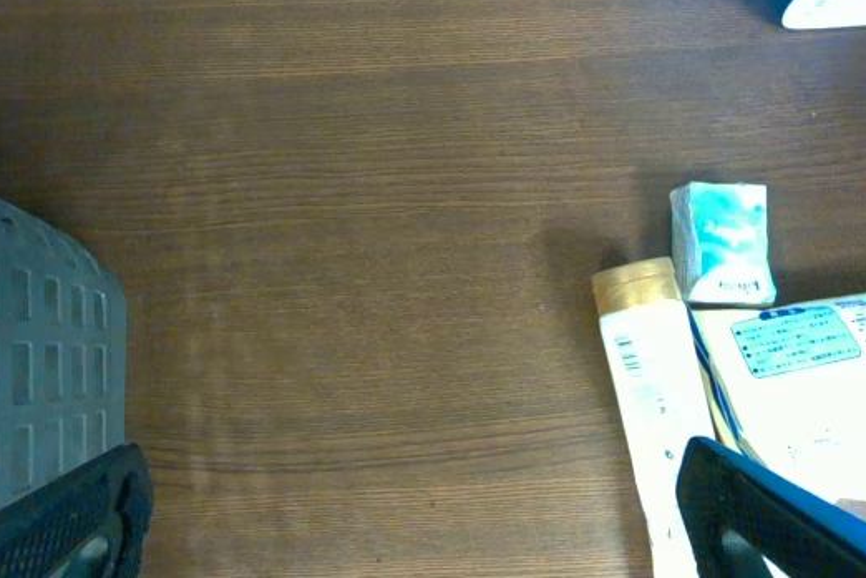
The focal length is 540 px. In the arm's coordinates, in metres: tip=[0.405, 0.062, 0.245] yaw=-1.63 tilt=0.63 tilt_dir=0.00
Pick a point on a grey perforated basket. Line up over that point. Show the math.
Grey perforated basket: at (5, 303)
Where the gripper would land: (434, 400)
Error right in the picture ≈ -0.177 m
Error up in the picture ≈ 0.045 m
Picture right, in the arm's axes = (cos(yaw), sin(yaw)) = (cos(-1.63), sin(-1.63)) = (-0.059, -0.998)
Picture up, in the arm's axes = (-sin(yaw), cos(yaw)) = (0.998, -0.059)
Move = error right · picture right + error up · picture up = -0.177 · (-0.059, -0.998) + 0.045 · (0.998, -0.059) = (0.055, 0.174) m
New position = tip + move = (0.405, 0.062) + (0.055, 0.174) = (0.460, 0.236) m
Distance to move = √(0.055² + 0.174²) = 0.182 m
Lined up to begin with (within 0.02 m)? 0.182 ≥ 0.02, so no
